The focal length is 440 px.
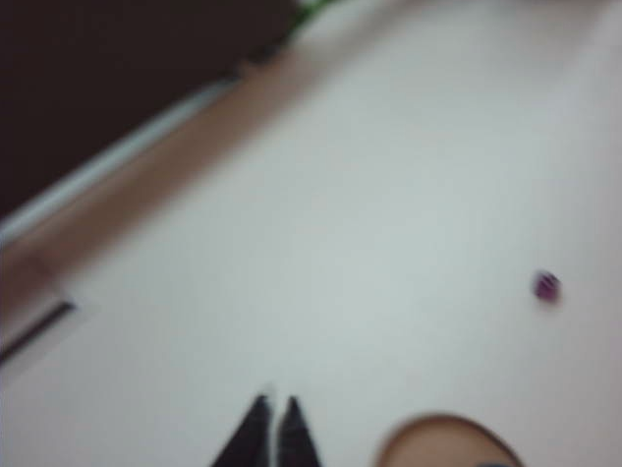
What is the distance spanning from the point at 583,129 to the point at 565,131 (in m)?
0.013

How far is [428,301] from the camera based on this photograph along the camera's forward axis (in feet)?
0.948

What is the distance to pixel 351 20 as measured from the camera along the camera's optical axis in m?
0.596

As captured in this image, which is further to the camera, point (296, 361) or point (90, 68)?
point (90, 68)

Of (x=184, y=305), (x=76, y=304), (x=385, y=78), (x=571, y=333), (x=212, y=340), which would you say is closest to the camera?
(x=571, y=333)

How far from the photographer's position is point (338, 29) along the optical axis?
585 mm

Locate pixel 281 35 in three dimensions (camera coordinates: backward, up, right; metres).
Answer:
(-0.602, 0.265, -0.039)

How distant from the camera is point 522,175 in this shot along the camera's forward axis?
1.129ft

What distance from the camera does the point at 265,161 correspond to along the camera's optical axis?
1.400 ft

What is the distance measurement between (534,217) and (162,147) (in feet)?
1.199

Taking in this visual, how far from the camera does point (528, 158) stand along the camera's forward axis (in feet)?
1.166

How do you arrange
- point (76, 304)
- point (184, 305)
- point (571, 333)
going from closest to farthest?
point (571, 333)
point (184, 305)
point (76, 304)

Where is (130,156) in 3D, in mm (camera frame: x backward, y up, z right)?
(-481, 82, -192)

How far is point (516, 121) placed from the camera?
389 mm

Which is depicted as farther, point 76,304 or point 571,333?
point 76,304

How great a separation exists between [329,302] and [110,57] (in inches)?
12.25

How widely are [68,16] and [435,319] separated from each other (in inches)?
15.03

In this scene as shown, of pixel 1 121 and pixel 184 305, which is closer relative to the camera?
pixel 184 305

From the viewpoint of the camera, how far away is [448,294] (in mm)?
289

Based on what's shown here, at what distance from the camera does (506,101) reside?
0.410 meters

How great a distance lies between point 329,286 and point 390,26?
15.63 inches

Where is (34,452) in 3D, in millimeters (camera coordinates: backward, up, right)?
(-280, -137, -172)

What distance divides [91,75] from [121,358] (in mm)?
262
